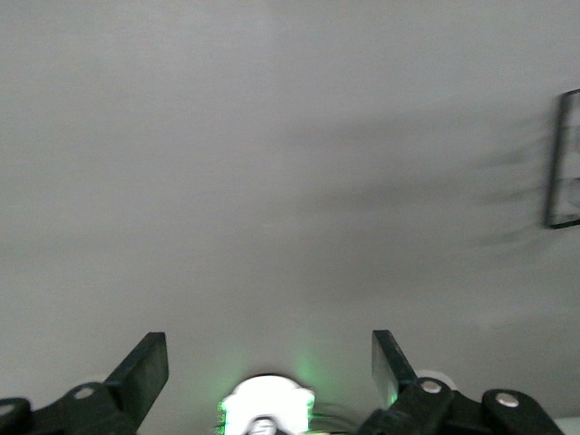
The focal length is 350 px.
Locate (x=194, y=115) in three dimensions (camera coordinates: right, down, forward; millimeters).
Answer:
(-141, -152, 502)

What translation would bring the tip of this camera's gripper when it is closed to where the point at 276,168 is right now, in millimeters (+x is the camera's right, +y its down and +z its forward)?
(-14, -144, 375)

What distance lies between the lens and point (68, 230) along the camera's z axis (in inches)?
22.46

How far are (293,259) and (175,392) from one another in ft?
1.336

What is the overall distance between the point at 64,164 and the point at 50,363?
42.7 cm

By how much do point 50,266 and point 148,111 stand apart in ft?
1.088

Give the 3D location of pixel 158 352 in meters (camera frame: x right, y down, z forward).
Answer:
(-0.054, 0.053, 0.141)

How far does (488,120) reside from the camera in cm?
51.9

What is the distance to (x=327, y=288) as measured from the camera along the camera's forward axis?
0.636 meters

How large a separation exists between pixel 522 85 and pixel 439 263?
0.303 m

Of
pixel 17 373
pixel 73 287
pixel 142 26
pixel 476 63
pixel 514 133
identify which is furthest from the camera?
pixel 17 373

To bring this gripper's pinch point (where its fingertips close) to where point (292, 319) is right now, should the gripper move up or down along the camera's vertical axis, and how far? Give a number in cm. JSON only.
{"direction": "down", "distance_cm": 12.3}

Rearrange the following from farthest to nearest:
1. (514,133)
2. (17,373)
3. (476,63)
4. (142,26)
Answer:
1. (17,373)
2. (514,133)
3. (476,63)
4. (142,26)

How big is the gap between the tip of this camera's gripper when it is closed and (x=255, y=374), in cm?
61.6

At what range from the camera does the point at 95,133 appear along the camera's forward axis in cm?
50.8

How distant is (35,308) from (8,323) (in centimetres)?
6.8

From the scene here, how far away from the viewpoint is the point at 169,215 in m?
0.566

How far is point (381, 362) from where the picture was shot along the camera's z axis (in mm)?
133

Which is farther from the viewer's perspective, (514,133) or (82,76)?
(514,133)

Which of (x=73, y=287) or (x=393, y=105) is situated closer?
(x=393, y=105)

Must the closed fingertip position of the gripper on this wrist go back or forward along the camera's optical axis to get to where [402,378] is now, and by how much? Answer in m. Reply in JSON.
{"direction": "back", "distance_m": 0.050}

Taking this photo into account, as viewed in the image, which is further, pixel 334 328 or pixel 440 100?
pixel 334 328

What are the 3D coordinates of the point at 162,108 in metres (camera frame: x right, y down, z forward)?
(-0.185, -0.161, 0.497)

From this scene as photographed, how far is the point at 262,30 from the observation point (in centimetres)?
46.0

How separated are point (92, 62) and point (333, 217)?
41.0 centimetres

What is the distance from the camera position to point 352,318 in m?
0.667

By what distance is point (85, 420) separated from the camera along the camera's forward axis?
0.089 metres
